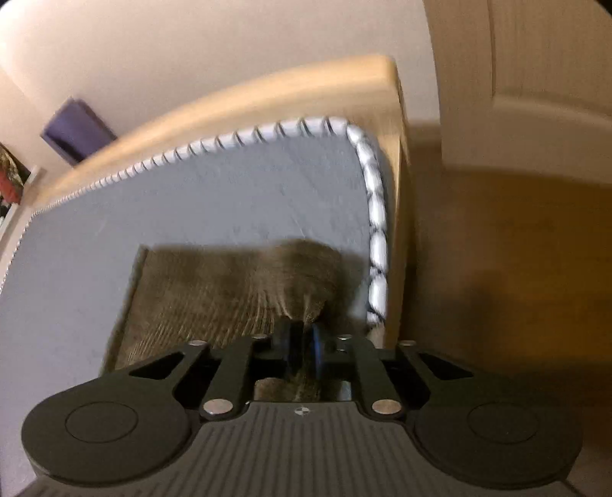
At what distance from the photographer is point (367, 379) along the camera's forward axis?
0.069 meters

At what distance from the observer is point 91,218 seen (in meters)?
0.462

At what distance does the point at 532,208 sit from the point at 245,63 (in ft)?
2.964

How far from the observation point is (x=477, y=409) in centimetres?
5.0

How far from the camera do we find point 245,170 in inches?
12.09

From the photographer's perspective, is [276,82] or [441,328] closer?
[276,82]

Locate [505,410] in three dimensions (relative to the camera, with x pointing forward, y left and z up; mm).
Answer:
(47, -47, -35)

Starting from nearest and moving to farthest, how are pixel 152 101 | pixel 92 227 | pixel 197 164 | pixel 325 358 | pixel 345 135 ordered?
pixel 325 358 → pixel 345 135 → pixel 197 164 → pixel 92 227 → pixel 152 101

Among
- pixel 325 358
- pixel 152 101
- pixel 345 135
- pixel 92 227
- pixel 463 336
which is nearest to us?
pixel 325 358

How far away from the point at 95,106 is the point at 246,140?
968mm

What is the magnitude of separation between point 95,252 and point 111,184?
0.181 m

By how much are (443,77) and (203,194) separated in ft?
2.053

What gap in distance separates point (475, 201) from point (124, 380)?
2.892 ft

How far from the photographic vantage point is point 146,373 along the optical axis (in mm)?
71

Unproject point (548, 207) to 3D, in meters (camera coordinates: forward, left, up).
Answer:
(0.618, -0.733, 0.154)

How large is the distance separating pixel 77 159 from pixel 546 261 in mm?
1588

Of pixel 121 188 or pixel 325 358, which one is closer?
pixel 325 358

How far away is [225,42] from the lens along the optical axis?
1.849 ft

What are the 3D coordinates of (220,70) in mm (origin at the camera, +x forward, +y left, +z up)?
(646, 230, 518)

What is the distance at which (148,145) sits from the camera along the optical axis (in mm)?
383

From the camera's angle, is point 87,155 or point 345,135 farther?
point 87,155

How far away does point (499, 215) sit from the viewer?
674mm

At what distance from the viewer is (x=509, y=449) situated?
0.036 meters
